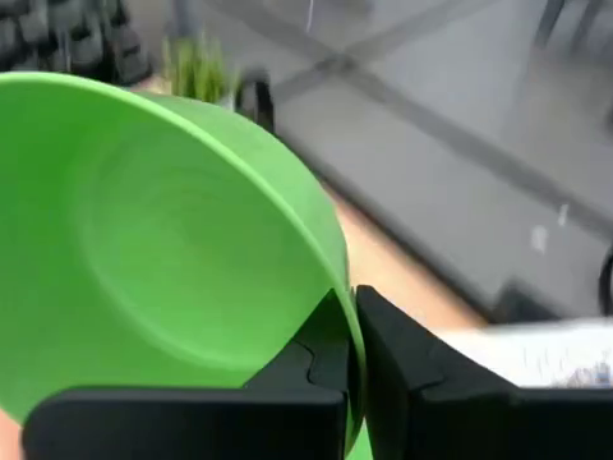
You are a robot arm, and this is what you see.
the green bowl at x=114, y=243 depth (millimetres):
146
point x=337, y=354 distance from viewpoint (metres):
0.068
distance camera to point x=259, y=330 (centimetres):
14.4
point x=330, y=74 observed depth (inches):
97.7
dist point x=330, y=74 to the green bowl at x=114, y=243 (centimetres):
252.4
